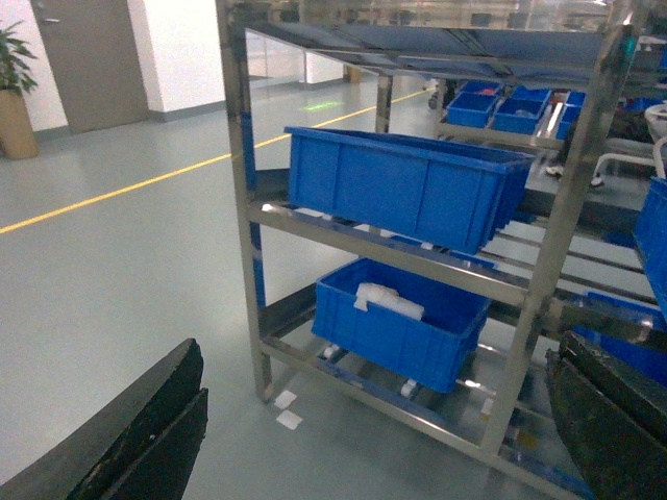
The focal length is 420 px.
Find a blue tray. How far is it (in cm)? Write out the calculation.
Location: (427, 349)
Opposite edges: (317, 296), (474, 348)
Span in the image = √((474 − 317)² + (348 − 296)²) = 165 px
Real span ≈ 42.8 cm
Depth = focal length × real span / span in the image = 420 × 42.8 / 165 = 108.9 cm
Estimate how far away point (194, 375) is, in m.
0.09
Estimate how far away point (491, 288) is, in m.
0.72
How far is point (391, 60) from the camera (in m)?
1.06
